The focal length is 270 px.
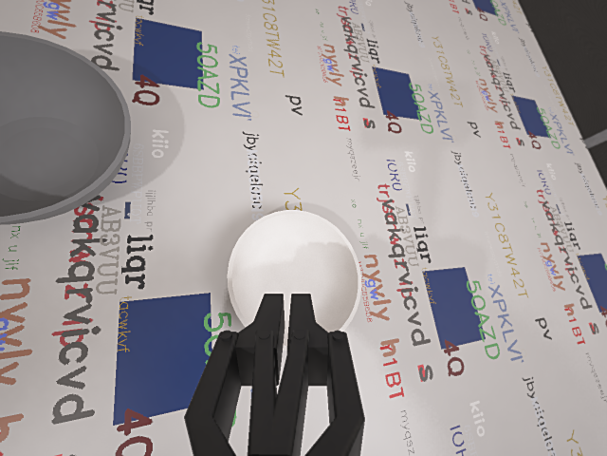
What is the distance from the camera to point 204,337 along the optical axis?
183mm

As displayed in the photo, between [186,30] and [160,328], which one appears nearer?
[160,328]

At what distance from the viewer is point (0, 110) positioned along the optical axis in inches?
6.95

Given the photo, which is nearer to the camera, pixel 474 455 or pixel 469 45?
pixel 474 455

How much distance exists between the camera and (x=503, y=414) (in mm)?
238

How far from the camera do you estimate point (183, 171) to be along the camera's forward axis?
0.21 meters

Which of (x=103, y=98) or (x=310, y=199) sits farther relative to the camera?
(x=310, y=199)

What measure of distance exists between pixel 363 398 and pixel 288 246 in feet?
0.41

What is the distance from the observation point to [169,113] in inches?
8.79

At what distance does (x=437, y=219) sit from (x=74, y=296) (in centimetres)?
30.5

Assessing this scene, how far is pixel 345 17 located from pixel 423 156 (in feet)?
0.65

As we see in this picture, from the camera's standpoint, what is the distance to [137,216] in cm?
19.2

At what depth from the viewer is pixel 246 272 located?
0.20 meters

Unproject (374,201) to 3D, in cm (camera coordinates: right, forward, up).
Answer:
(6.8, 26.4, 2.5)

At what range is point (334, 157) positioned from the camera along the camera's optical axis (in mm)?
264

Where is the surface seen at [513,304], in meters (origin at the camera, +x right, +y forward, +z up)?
(0.216, 0.282, -0.078)

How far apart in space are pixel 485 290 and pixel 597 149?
8.569 ft

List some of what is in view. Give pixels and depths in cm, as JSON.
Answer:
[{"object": "bowl", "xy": [295, 267], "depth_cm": 21.4}]
